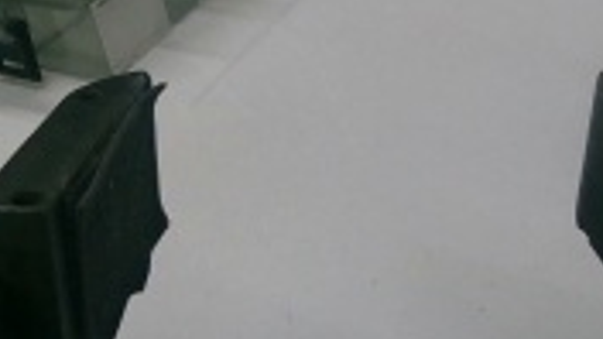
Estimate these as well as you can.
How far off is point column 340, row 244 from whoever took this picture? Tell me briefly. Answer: In this image, the depth of point column 340, row 244 is roughly 19.2 cm.
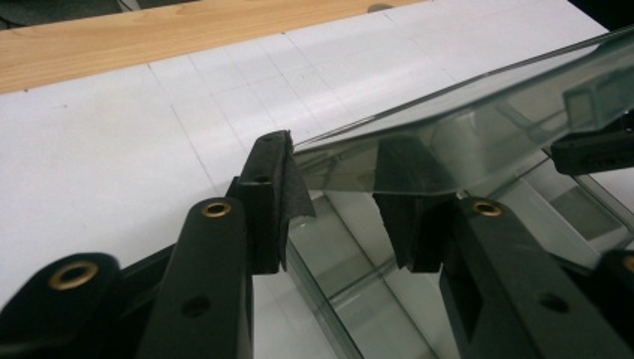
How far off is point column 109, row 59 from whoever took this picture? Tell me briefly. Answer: In this image, the depth of point column 109, row 59 is roughly 26.5 cm.
